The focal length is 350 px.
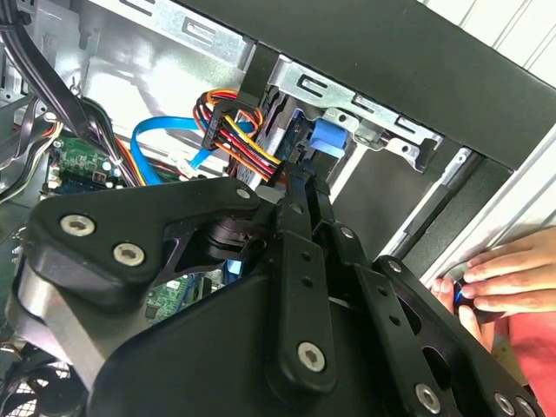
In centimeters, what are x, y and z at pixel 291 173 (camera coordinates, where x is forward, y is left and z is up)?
(14.8, -0.6, 1.4)

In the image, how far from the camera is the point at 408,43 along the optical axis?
12.7 cm

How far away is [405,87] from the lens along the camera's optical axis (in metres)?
0.14

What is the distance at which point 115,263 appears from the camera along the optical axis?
6.6 centimetres

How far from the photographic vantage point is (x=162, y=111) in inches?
11.99

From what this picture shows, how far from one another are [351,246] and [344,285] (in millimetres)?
18

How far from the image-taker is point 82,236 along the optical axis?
0.221ft

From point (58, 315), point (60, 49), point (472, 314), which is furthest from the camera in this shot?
point (472, 314)

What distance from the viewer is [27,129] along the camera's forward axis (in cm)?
22.2

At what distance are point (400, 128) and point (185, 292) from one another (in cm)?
31.9

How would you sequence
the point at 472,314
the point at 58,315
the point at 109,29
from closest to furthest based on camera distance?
1. the point at 58,315
2. the point at 109,29
3. the point at 472,314

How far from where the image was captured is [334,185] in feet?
0.59

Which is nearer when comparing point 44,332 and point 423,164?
point 44,332

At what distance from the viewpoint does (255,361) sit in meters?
0.07

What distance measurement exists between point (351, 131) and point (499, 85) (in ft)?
0.20

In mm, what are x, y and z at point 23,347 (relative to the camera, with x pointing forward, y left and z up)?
(365, 270, -150)

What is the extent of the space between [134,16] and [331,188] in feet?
0.38

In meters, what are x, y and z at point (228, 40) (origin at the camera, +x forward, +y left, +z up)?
(0.126, 0.017, 0.061)

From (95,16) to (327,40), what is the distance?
0.17 m

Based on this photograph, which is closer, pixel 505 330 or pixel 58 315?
pixel 58 315

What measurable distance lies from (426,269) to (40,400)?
0.37 meters

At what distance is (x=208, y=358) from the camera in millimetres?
62

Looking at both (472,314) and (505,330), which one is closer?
(472,314)
